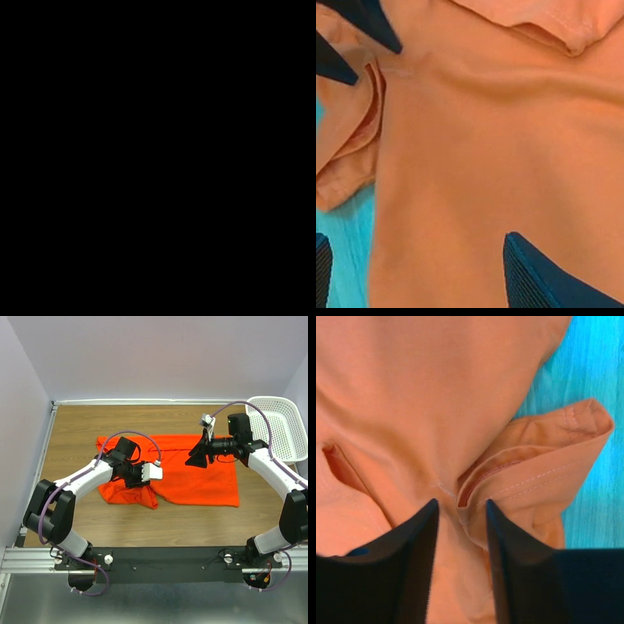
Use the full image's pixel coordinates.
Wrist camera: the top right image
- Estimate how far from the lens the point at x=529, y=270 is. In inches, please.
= 4.5
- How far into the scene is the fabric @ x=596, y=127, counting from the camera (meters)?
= 0.336
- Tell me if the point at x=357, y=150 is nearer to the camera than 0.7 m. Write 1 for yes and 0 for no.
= 1
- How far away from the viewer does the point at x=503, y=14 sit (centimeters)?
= 38.1
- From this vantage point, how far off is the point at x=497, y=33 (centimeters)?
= 38.0
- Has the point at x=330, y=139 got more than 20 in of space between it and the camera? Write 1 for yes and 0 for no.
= 0
